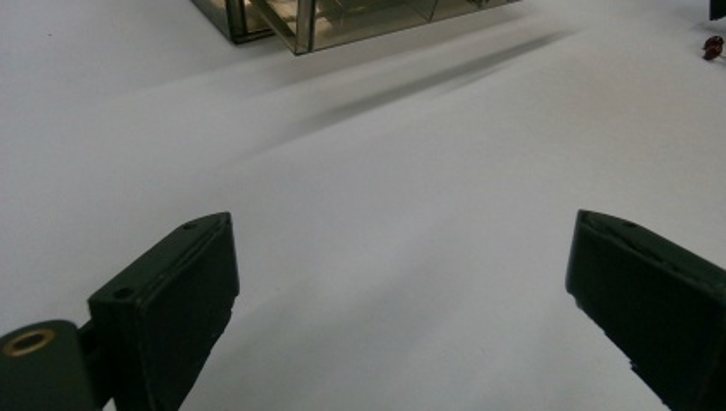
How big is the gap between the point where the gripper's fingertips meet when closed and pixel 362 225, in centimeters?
3.8

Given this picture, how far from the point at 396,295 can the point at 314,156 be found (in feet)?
0.24

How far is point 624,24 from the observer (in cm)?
31.3

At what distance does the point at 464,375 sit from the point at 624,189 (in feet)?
0.44

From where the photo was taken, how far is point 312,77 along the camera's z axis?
0.673 ft

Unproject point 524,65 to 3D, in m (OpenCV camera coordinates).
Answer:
(0.108, -0.093, 0.247)

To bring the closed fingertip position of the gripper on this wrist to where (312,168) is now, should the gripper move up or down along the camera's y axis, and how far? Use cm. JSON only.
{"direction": "up", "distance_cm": 2.4}

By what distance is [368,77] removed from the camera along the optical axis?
0.698ft

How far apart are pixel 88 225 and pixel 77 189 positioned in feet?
0.06

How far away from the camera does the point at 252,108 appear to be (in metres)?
0.18

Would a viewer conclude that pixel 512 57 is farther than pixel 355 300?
Yes

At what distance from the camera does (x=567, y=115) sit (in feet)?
0.71

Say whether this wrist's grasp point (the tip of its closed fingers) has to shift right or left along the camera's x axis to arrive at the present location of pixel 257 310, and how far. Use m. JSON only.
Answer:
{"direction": "left", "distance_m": 0.045}

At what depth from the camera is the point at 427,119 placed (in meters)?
0.20

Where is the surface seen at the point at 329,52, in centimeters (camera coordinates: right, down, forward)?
(-2.0, -9.3, 22.3)

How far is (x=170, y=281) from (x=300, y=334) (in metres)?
0.07

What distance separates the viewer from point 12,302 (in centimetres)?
11.4

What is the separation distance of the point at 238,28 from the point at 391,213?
14.2 cm

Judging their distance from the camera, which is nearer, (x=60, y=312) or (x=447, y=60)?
(x=60, y=312)

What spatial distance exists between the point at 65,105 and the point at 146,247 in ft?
0.30

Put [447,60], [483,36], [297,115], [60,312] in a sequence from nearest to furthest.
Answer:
[60,312] < [297,115] < [447,60] < [483,36]

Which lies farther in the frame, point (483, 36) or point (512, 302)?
point (483, 36)

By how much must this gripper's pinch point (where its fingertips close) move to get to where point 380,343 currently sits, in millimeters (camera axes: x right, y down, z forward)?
(-4, 38, 9)

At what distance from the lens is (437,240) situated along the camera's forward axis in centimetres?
15.1

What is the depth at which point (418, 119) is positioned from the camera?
0.20 m

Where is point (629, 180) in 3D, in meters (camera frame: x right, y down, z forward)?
(0.137, -0.013, 0.190)

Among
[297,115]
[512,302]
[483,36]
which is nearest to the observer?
[512,302]
